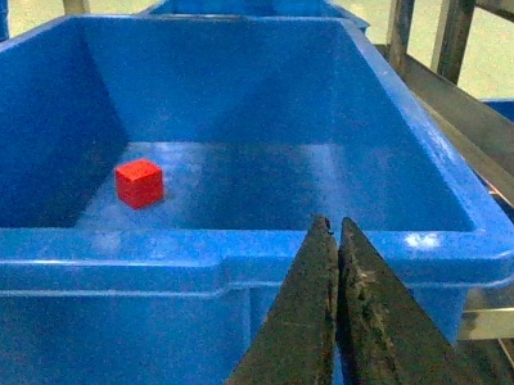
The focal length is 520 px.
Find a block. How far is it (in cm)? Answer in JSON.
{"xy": [138, 184], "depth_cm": 51.8}
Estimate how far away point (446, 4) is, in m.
1.017
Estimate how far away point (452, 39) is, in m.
1.040
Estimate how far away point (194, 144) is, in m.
0.683
